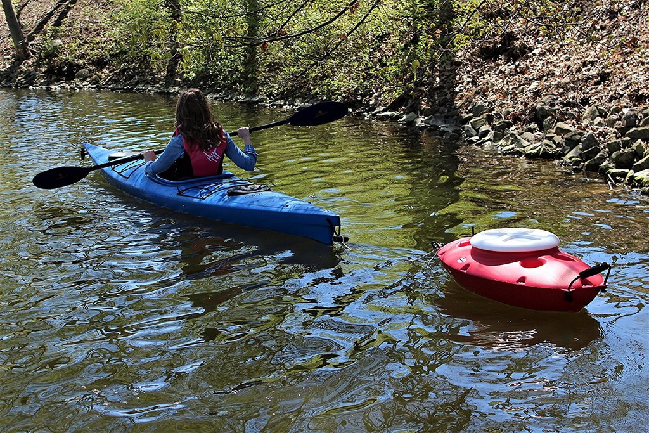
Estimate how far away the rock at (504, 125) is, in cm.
928.1
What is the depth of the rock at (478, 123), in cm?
977.3
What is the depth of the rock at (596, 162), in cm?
736.7
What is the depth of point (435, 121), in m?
10.77
